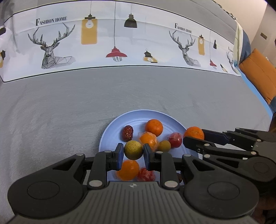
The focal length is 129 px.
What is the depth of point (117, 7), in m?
0.381
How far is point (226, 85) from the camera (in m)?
0.573
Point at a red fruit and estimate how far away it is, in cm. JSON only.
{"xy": [175, 139], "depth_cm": 25.5}
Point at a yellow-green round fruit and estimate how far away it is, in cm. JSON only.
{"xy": [133, 149], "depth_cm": 14.1}
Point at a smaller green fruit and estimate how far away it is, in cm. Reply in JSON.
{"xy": [164, 145], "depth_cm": 24.3}
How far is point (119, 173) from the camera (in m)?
0.191
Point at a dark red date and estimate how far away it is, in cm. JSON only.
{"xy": [127, 133], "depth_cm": 25.0}
